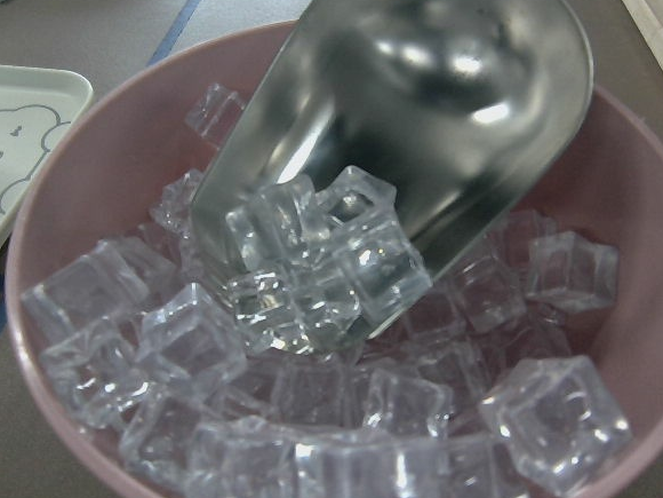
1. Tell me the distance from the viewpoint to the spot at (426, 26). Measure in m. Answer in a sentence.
The camera is 0.189 m from the spot at (426, 26).
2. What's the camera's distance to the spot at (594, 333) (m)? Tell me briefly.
Roughly 0.192 m.
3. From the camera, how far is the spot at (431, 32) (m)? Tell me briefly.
Close to 0.189 m.
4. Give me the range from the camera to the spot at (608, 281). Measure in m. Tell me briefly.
Looks like 0.188 m.
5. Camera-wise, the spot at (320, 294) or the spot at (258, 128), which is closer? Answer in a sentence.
That's the spot at (320, 294).
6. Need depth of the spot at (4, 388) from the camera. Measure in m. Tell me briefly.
Roughly 0.222 m from the viewpoint.
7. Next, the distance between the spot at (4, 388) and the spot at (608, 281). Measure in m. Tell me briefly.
Close to 0.243 m.
